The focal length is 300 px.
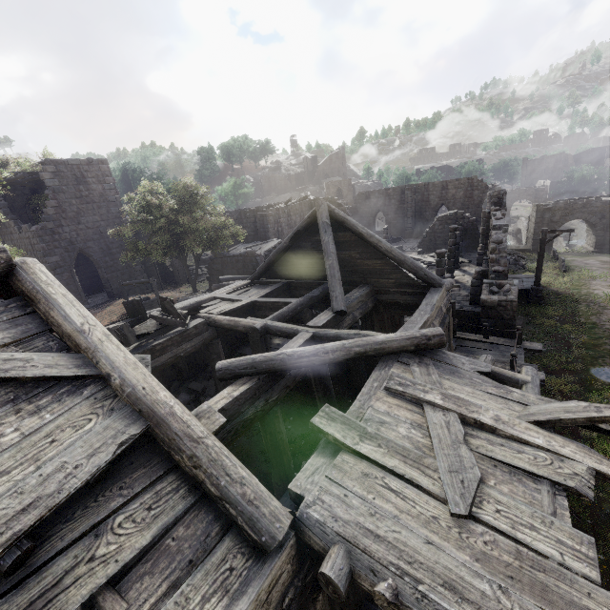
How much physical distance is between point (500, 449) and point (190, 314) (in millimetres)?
9260

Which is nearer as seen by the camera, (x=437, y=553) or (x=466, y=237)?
(x=437, y=553)

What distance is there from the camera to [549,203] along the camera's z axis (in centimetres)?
3338

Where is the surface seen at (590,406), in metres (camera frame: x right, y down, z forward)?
(4.39, 1.56, 4.69)

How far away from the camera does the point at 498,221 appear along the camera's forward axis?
1953cm

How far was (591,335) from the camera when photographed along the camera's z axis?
1522 cm

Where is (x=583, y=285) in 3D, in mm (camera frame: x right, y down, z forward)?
(19338, -1355, 21156)

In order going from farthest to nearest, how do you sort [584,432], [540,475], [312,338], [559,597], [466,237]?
[466,237]
[584,432]
[312,338]
[540,475]
[559,597]

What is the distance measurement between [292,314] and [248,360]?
3.87m

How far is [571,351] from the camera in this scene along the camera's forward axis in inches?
567

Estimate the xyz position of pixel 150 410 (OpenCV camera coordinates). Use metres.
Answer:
(-1.82, 1.24, 3.58)

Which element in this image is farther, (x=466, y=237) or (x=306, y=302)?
(x=466, y=237)

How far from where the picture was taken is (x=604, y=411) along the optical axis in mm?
4508

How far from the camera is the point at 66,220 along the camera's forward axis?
20.3m

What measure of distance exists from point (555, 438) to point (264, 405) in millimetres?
4896

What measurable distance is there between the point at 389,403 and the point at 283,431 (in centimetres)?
298

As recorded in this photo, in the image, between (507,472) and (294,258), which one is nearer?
(507,472)

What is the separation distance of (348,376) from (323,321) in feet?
19.3

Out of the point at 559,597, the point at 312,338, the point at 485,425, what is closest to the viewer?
the point at 559,597

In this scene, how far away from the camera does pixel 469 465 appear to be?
3.93 m

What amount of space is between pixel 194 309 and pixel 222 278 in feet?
14.3

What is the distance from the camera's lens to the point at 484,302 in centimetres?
1373

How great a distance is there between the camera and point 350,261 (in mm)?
11852
